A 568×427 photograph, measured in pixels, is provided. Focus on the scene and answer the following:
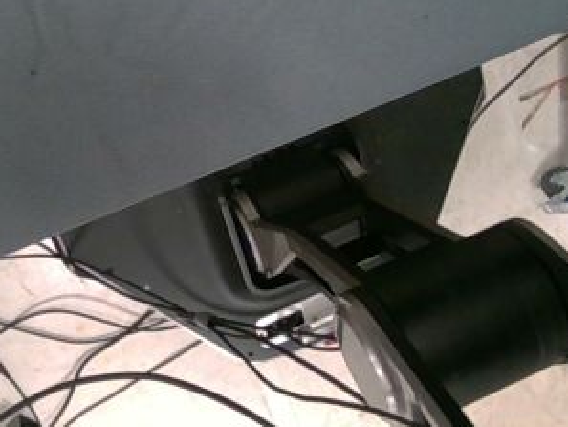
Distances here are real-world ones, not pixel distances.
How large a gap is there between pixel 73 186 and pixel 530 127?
1.34 m

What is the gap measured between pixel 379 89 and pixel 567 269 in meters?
0.34

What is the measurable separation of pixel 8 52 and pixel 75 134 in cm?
3.9

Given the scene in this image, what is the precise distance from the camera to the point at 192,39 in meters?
0.27

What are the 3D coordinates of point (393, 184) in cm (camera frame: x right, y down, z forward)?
(14.5, -3.9, 105.5)

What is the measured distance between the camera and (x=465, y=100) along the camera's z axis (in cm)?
108.7

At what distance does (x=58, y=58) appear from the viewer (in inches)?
10.06

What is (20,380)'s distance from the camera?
1351mm

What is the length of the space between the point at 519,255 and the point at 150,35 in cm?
42.1

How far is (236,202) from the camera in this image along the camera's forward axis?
3.162 feet

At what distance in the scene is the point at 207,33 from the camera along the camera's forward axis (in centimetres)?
27.4

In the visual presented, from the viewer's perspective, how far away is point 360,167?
0.96 m

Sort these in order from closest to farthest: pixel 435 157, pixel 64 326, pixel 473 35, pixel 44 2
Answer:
1. pixel 44 2
2. pixel 473 35
3. pixel 435 157
4. pixel 64 326

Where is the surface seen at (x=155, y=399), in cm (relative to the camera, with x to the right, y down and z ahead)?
(-26.3, 37.8, 150.6)

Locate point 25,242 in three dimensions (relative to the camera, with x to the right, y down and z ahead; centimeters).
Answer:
(-10.1, 1.1, 28.2)

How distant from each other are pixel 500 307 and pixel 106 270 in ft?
1.86

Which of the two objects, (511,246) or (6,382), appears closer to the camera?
(511,246)

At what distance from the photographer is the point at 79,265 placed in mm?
1007

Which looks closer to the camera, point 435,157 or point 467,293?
point 467,293

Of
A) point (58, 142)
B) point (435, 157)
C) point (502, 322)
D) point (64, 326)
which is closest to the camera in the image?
point (58, 142)

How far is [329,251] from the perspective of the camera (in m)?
0.76

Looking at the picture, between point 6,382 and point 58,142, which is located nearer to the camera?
point 58,142

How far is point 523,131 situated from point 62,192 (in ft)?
4.37
